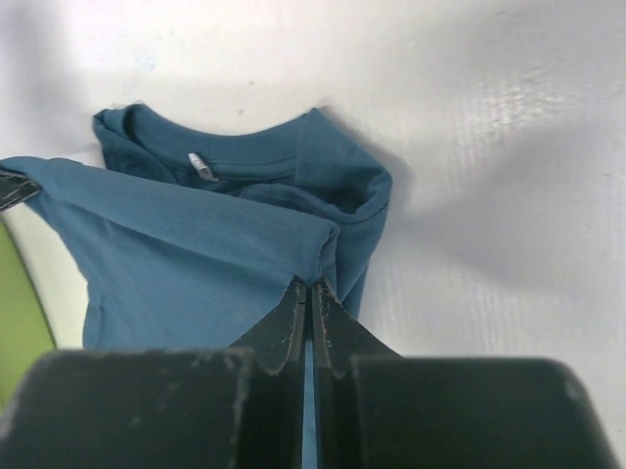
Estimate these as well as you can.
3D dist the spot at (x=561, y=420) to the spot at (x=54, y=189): 30.0 centimetres
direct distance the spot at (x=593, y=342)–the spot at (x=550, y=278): 3.2 centimetres
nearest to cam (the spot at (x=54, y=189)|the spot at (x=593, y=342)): the spot at (x=593, y=342)
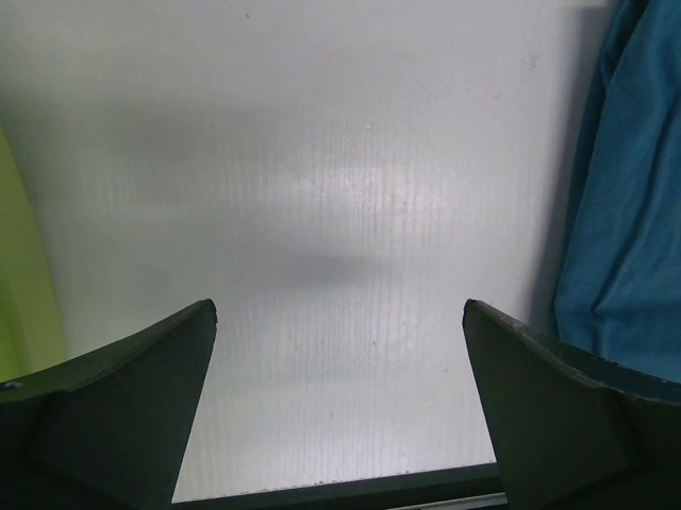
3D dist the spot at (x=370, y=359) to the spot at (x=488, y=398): 9.8 centimetres
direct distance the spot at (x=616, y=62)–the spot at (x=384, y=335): 17.8 centimetres
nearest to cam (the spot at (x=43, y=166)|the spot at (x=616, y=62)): the spot at (x=43, y=166)
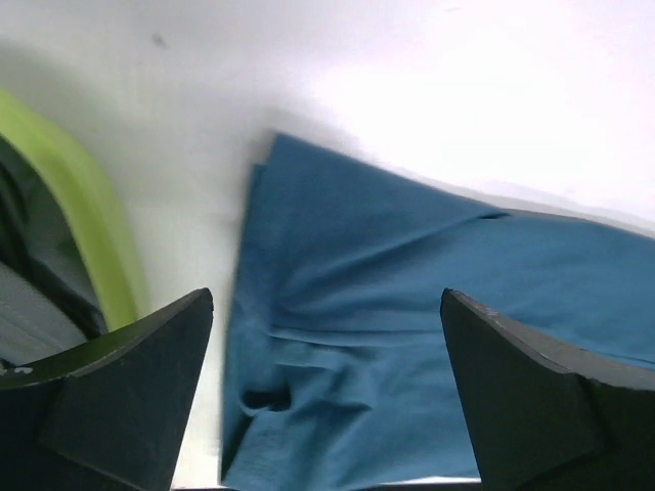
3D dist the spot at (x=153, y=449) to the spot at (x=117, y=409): 2.3 centimetres
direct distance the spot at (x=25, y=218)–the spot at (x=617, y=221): 30.5 centimetres
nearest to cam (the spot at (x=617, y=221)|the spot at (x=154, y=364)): the spot at (x=154, y=364)
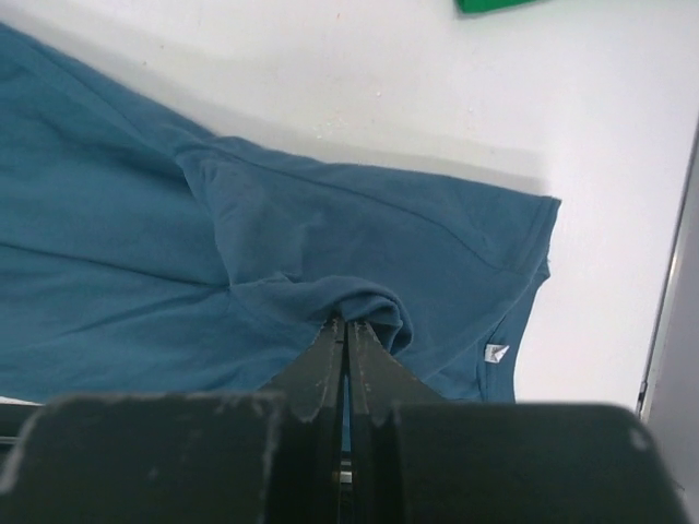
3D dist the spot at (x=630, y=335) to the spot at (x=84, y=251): 47.4 centimetres
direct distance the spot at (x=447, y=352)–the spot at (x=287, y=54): 26.5 centimetres
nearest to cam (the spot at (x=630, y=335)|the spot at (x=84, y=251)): the spot at (x=84, y=251)
